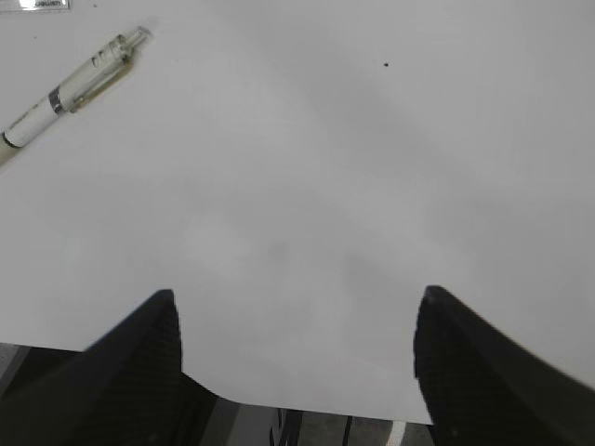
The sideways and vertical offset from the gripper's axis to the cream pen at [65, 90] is 11.6 centimeters left and 2.9 centimeters up.
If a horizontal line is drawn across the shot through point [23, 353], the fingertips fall above it.
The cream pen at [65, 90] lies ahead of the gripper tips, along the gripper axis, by 14.6 centimeters.
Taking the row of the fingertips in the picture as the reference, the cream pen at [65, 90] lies above it.
